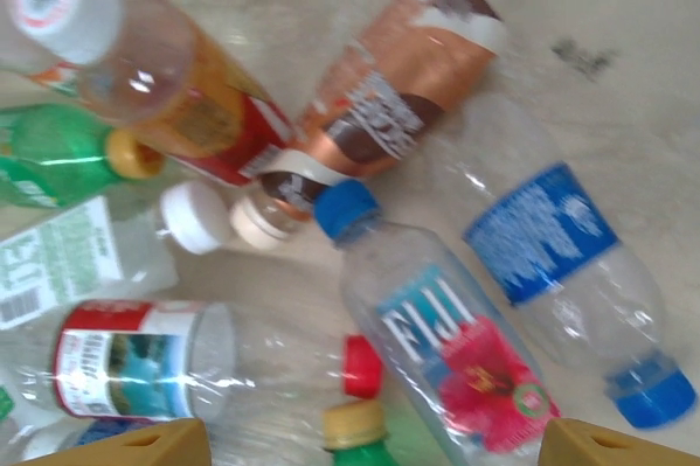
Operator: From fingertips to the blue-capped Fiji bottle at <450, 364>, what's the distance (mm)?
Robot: 99 mm.
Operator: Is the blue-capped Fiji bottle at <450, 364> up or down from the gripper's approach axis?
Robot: Down.
